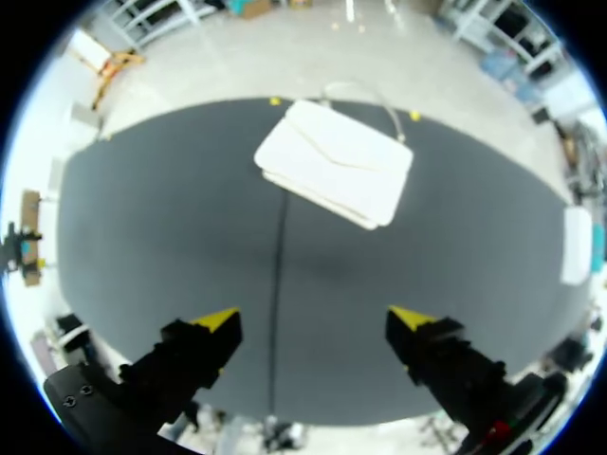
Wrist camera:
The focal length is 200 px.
As far as I can tell, the surface at (380,294) is 306 millimetres from the camera.
The Euclidean distance from the surface at (366,81) to the surface at (377,70) measures 34 millimetres.
The surface at (147,230) sits 315 millimetres from the camera.
Relative to the camera, the surface at (366,81) sits at a depth of 273 millimetres.
The range from the camera to the surface at (381,118) is 309 millimetres.
From the lens, the surface at (377,70) is about 243 millimetres away.
